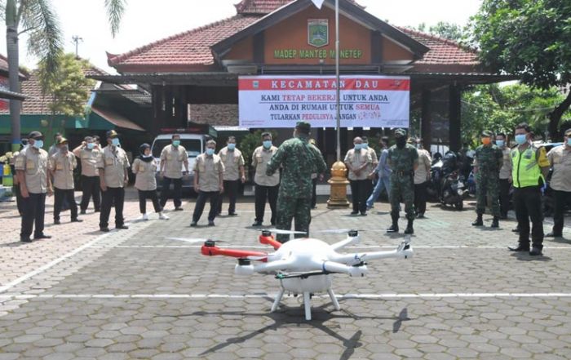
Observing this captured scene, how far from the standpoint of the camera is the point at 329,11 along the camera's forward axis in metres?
18.8

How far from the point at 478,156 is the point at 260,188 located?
14.0 feet

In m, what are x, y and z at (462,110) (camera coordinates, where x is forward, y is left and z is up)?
(38.06, -12.25, 4.79)

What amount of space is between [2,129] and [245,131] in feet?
41.3

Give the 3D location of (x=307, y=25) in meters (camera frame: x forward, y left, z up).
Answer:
(18.77, -0.76, 5.25)

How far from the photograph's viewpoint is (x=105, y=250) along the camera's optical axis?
8.26 meters

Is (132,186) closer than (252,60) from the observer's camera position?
No

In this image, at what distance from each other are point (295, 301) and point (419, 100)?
71.8 ft

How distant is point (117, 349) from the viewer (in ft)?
13.3

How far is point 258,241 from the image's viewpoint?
29.7ft

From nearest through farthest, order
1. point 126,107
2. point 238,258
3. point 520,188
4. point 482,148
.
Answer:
point 238,258 → point 520,188 → point 482,148 → point 126,107

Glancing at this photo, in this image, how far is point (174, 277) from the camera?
6.40 m

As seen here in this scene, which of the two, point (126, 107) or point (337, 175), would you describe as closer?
point (337, 175)

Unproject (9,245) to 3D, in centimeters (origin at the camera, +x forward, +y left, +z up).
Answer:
(864, 433, -102)

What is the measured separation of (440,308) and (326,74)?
14248 mm

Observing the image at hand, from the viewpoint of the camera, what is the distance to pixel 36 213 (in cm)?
907

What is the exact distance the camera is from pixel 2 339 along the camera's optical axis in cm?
425

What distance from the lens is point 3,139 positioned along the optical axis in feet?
81.4

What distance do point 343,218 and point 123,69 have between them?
11024mm

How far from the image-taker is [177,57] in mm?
19984

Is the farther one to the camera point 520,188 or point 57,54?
point 57,54

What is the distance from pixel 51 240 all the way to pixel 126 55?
40.5 ft

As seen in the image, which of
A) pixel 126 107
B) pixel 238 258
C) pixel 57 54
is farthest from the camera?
pixel 126 107
